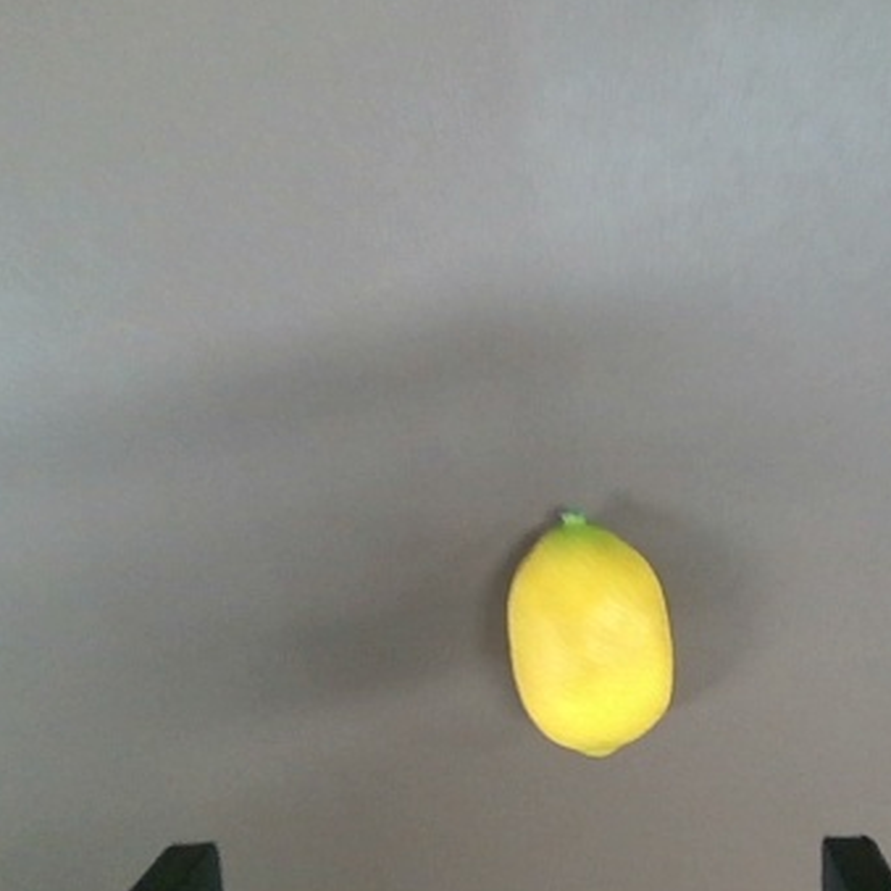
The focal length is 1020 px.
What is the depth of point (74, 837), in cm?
44.2
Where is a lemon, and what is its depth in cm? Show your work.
Position in the image: (590, 608)
Opposite edges: (574, 512), (604, 755)
Size in the image = sqrt((604 - 574)^2 + (755 - 512)^2) = 245 px
Actual size: about 9.1 cm
Distance from the camera = focal length * actual size / size in the image = 1020 * 9.1 / 245 = 37.9 cm
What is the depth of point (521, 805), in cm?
43.7
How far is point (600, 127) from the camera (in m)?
0.371
